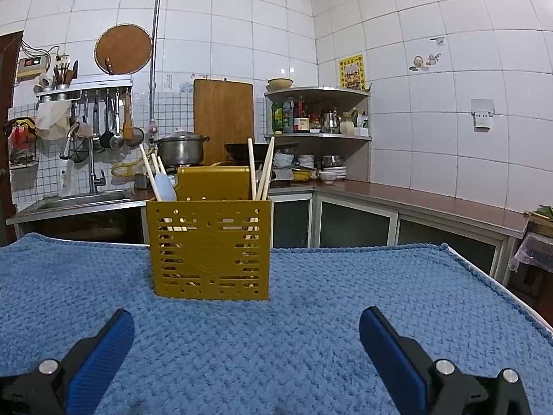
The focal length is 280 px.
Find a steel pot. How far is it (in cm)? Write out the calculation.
Position in the image: (181, 148)
Opposite edges: (157, 148), (203, 148)
Apparent size = 203 − 157 = 46 px
Actual size ≈ 22.8 cm
Depth = focal length × actual size / apparent size = 280 × 22.8 / 46 = 138.8 cm
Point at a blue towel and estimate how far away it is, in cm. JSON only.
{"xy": [233, 408], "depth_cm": 18.0}
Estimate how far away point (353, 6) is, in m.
1.460
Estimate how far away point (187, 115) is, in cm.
161.8
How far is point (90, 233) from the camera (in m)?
1.070
